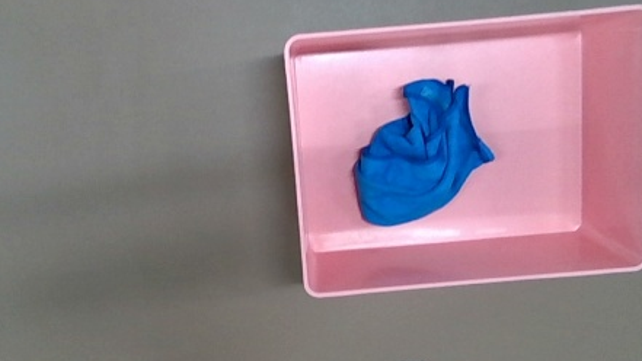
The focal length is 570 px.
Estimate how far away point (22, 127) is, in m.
0.604
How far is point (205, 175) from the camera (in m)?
0.610
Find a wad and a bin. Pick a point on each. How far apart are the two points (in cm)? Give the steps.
Wad: pixel (419, 156), depth ≈ 57.8 cm
Bin: pixel (617, 146), depth ≈ 54.0 cm
Gap in the image plane ≈ 18.2 cm
Depth gap = 57.8 − 54.0 = 3.8 cm
Distance = √(gap in the image plane² + depth gap²) = √(18.2² + 3.8²) = 18.6 cm
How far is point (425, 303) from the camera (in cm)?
63.2
